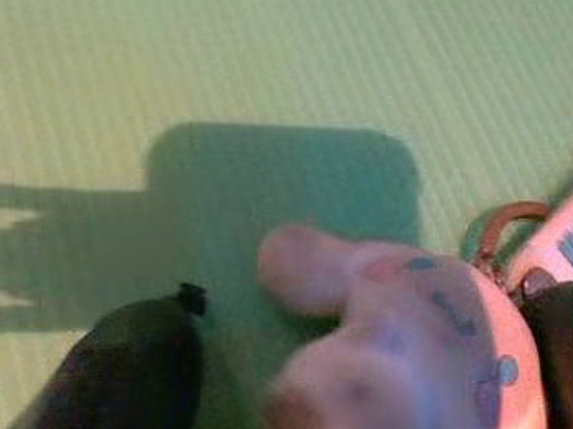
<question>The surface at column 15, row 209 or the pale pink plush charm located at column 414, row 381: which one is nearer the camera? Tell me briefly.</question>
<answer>It's the pale pink plush charm located at column 414, row 381.</answer>
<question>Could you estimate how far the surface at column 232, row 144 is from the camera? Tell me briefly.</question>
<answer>12.4 cm.</answer>
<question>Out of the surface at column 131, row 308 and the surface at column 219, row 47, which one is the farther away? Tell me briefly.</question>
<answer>The more distant is the surface at column 219, row 47.</answer>
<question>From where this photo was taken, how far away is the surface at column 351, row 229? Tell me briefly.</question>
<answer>Roughly 12.1 cm from the viewpoint.</answer>
